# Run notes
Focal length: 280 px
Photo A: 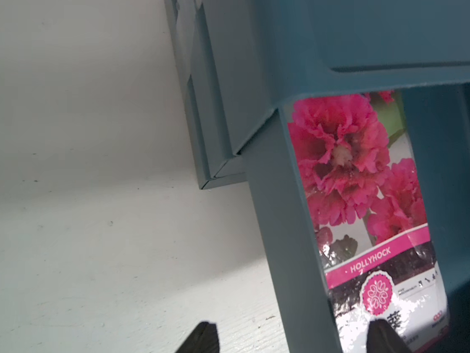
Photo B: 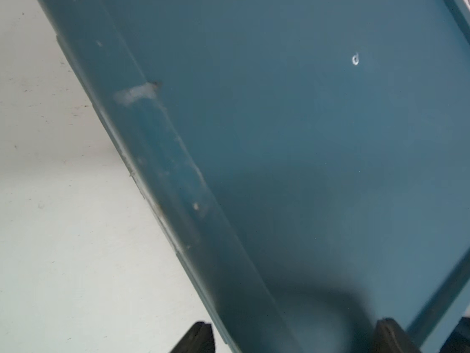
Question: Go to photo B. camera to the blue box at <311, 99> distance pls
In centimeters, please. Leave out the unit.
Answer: 10.9

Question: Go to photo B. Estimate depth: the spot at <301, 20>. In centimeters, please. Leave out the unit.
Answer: 11.5

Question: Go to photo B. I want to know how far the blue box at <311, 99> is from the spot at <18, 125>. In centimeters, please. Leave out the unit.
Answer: 28.9

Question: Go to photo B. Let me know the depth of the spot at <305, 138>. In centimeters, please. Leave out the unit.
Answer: 10.5

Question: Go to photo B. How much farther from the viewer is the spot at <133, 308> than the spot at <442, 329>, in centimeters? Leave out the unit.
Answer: 18.7

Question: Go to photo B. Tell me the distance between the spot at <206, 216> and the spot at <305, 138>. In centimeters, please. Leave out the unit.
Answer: 4.8

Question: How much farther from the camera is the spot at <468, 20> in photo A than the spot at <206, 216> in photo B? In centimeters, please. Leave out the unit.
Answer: 2.3

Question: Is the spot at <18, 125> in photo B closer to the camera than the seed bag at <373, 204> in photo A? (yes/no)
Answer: no

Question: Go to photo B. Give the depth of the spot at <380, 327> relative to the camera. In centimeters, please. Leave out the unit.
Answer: 8.2

